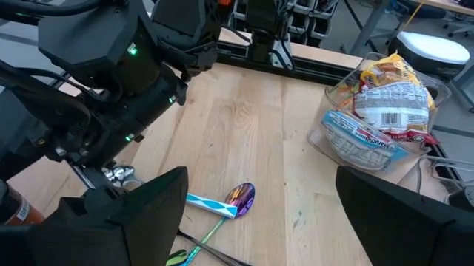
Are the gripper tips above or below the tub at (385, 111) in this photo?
below
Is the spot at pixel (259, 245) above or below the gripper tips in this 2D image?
below
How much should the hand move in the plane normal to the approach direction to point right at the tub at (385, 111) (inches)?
right: 8.7 inches, down: 1.6 inches
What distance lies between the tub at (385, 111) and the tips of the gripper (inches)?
13.9 inches
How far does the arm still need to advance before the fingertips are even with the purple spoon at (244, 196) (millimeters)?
183 millimeters
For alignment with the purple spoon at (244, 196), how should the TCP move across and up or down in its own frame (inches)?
left: 0.2 inches, down: 5.5 inches
